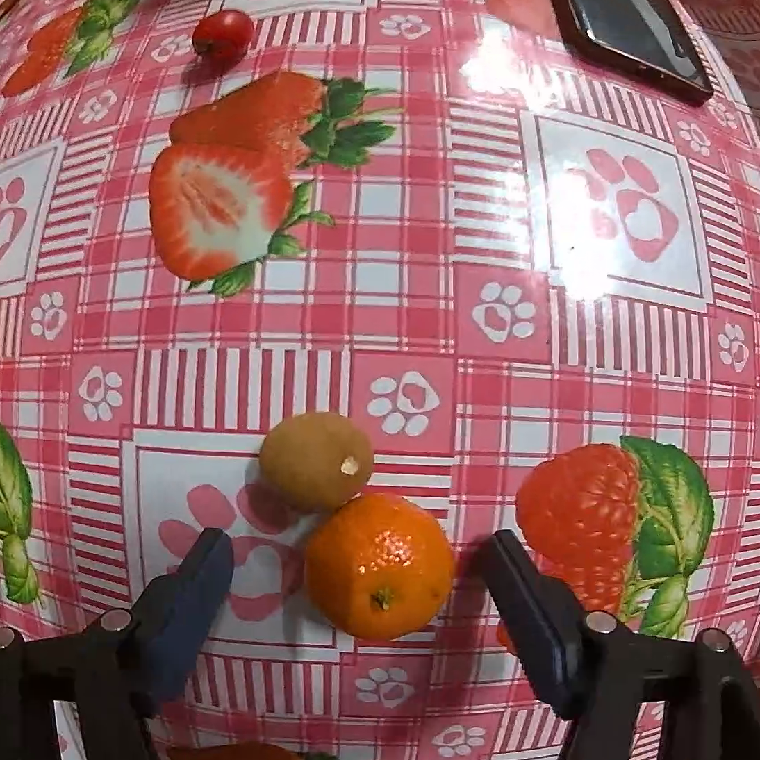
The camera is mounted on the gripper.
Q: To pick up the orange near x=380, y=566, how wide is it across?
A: approximately 3.5 cm
